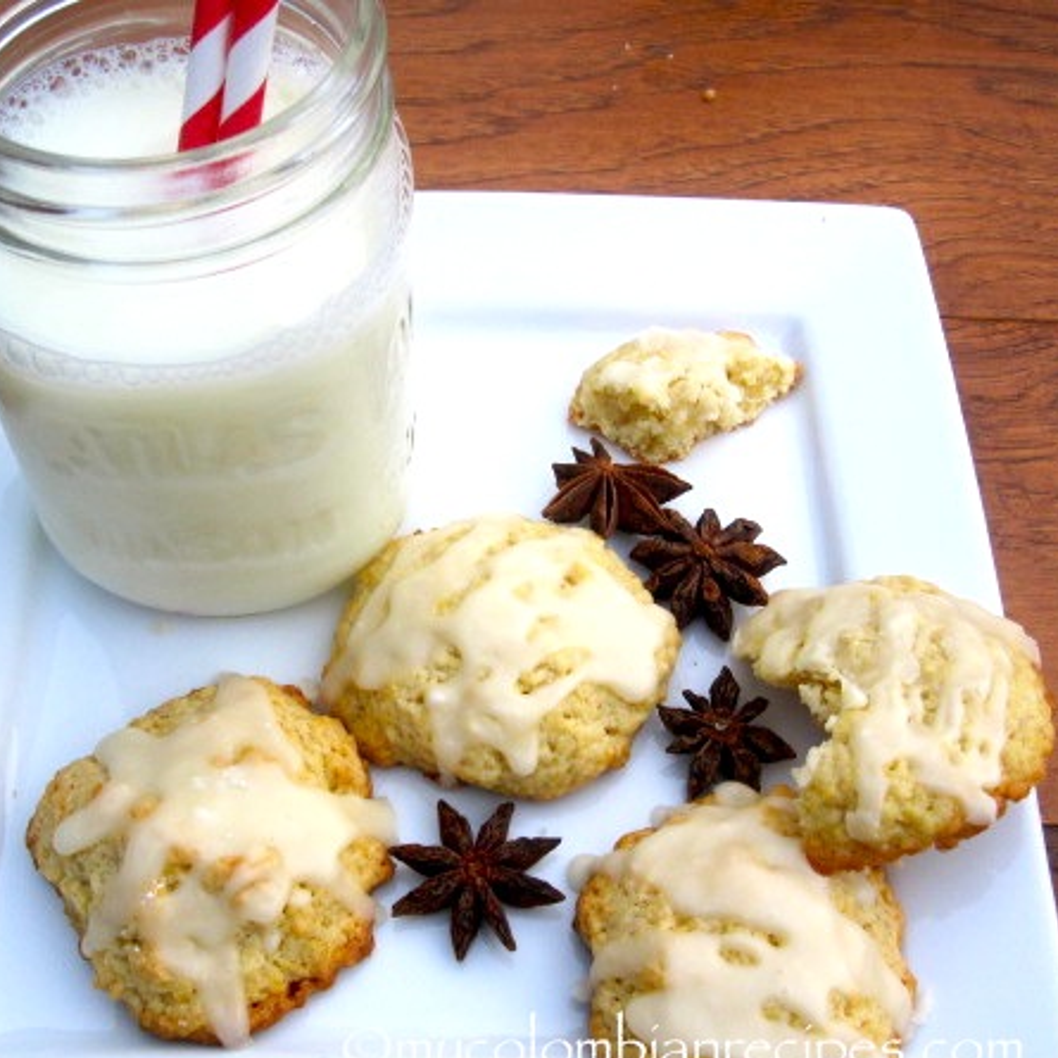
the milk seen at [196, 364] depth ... 14 in
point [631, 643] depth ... 15 in
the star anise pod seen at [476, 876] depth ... 14 in
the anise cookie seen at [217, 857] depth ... 14 in
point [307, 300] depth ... 14 in
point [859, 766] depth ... 14 in
